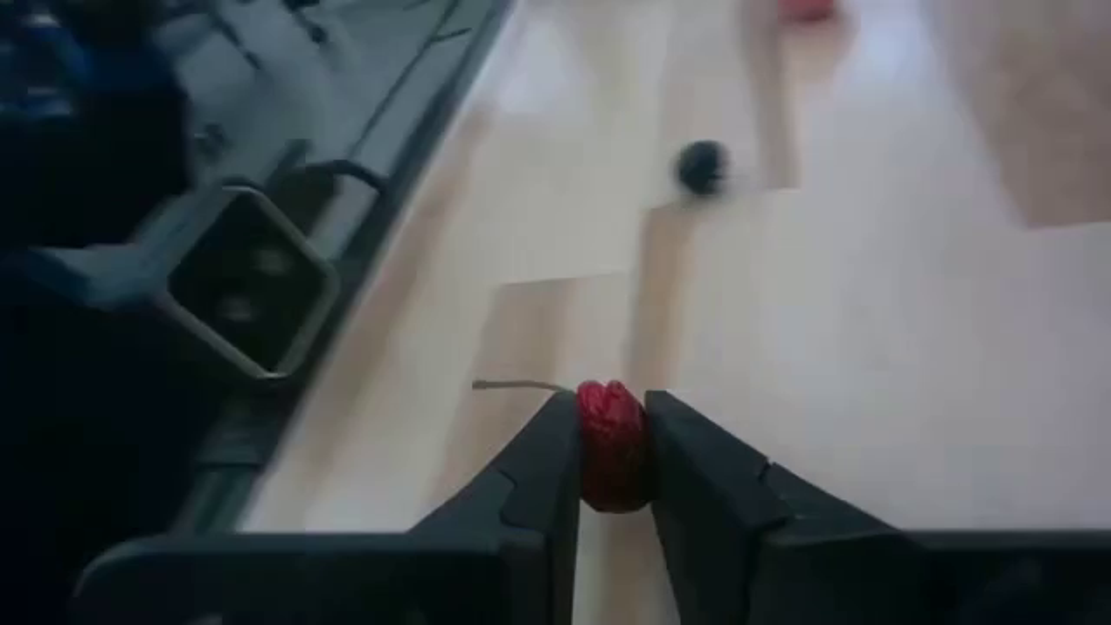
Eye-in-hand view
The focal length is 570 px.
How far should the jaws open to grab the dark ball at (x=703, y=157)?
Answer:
That'd be about 1.4 cm.
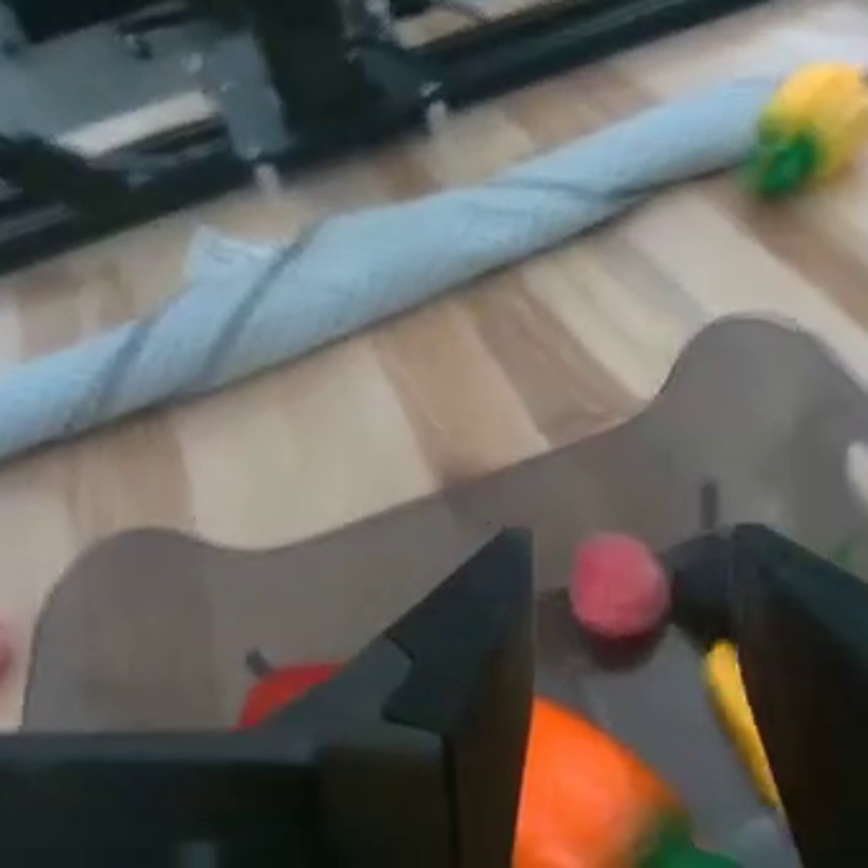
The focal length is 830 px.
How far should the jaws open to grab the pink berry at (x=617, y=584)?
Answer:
That'd be about 2.8 cm.
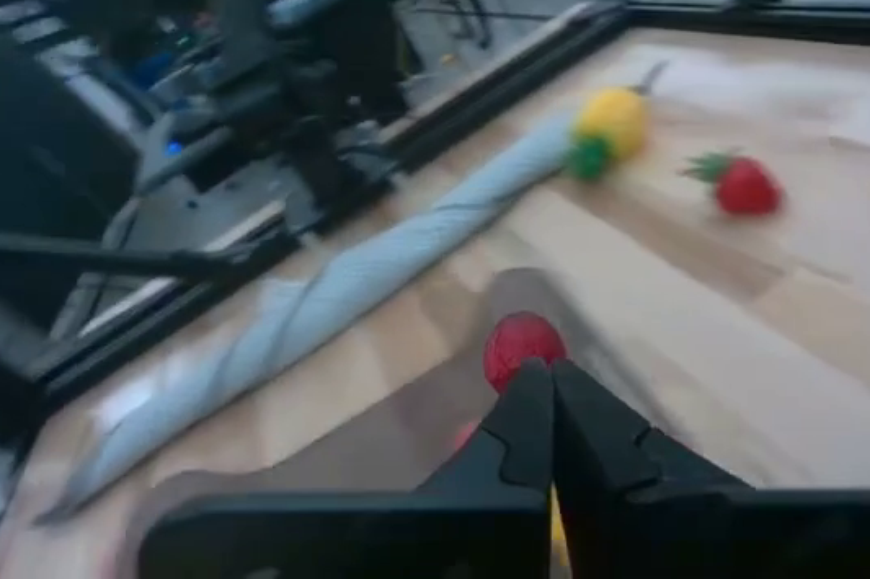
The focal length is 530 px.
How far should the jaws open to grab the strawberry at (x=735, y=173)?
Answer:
That'd be about 2.8 cm.
